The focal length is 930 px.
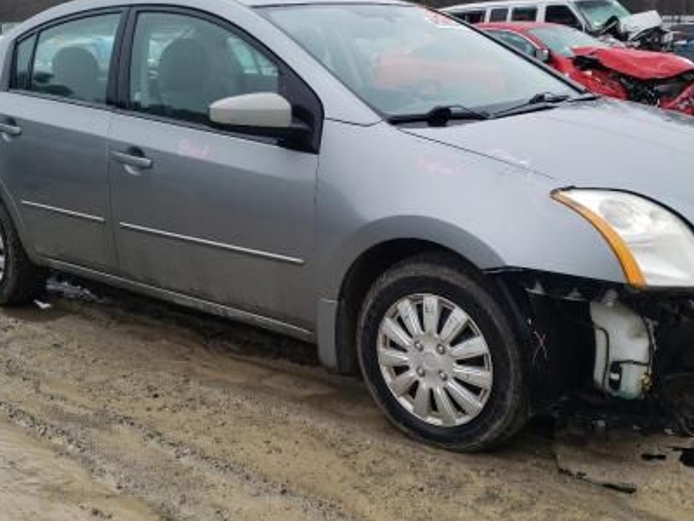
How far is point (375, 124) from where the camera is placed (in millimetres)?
3504

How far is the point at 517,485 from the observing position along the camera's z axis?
126 inches

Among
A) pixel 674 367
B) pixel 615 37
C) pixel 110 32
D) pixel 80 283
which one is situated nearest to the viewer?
pixel 674 367

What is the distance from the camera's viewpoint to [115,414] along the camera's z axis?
3914 mm

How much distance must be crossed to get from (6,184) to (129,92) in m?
1.11

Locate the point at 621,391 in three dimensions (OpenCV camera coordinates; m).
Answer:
(0.91, 0.43, 3.09)

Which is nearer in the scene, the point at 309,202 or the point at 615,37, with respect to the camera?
the point at 309,202

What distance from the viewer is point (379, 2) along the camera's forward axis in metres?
4.54

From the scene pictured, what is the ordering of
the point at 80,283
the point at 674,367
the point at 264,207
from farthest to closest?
the point at 80,283
the point at 264,207
the point at 674,367

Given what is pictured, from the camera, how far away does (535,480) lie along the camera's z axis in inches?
127

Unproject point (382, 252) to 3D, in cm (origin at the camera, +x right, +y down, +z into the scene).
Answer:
(13, -3, 350)

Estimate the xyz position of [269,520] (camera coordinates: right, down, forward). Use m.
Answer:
(-0.25, 0.84, 3.07)

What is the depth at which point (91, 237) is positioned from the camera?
4.57m

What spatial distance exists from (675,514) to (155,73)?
2864 millimetres

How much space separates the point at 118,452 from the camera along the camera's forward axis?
11.7 ft

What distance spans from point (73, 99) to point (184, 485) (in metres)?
2.23

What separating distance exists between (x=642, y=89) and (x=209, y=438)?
770 centimetres

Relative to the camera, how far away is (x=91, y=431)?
3.76m

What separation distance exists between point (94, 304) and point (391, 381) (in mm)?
2517

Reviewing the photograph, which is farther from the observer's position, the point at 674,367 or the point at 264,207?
the point at 264,207

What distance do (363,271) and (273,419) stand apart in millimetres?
739

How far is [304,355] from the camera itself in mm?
4459

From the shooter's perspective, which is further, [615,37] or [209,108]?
[615,37]
